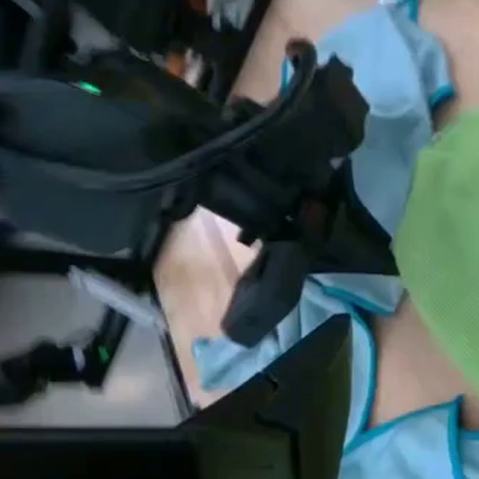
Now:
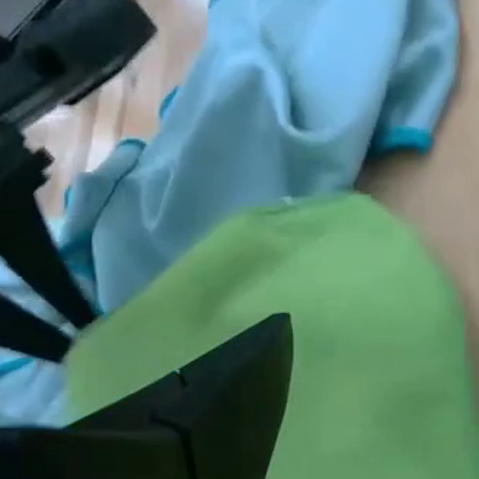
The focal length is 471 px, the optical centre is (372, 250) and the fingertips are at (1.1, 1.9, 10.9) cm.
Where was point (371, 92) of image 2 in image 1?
[415, 80]
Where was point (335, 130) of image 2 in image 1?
[411, 103]
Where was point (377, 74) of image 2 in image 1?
[414, 73]
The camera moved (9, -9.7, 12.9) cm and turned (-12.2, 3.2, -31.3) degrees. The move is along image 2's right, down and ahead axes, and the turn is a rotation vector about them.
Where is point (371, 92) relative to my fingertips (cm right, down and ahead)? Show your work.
Same point in image 1: (415, 80)
Lens distortion: small
Without the rotation = (415, 80) rotated by (12.2, -3.2, 31.3) degrees = (510, 9)
Parallax in x = 510 - 371 = 139 px
Pixels from centre = 510 - 372 = 138 px
Depth = (focal length · move right - pixels from centre · move ahead) / parallax = (471 · 9 - 138 · 12.9) / 139 = (4239 - 1780.2) / 139 = 2458.8 / 139 = 17.7 cm
Right of the camera = (x - centre x) · depth / focal length = (371 - 372) · 17.7 / 471 = 0.0 cm
Down from the camera = (y - centre y) · depth / focal length = (92 - 250) · 17.7 / 471 = -5.9 cm
Offset = (right, down, depth) - fingertips = (0.0, -5.9, 17.7) - (1.1, 1.9, 10.9) = (-1.1, -7.8, 6.8) cm
Between the fingers? no
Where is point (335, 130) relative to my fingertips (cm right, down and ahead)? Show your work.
Same point in image 1: (411, 103)
Lens distortion: small
Without the rotation = (411, 103) rotated by (12.2, -3.2, 31.3) degrees = (492, 30)
Parallax in x = 492 - 335 = 157 px
Pixels from centre = 492 - 372 = 120 px
Depth = (focal length · move right - pixels from centre · move ahead) / parallax = (471 · 9 - 120 · 12.9) / 157 = (4239 - 1548) / 157 = 2691 / 157 = 17.1 cm
Right of the camera = (x - centre x) · depth / focal length = (335 - 372) · 17.1 / 471 = -1.3 cm
Down from the camera = (y - centre y) · depth / focal length = (130 - 250) · 17.1 / 471 = -4.4 cm
Offset = (right, down, depth) - fingertips = (-1.3, -4.4, 17.1) - (1.1, 1.9, 10.9) = (-2.4, -6.3, 6.2) cm
Between the fingers? no
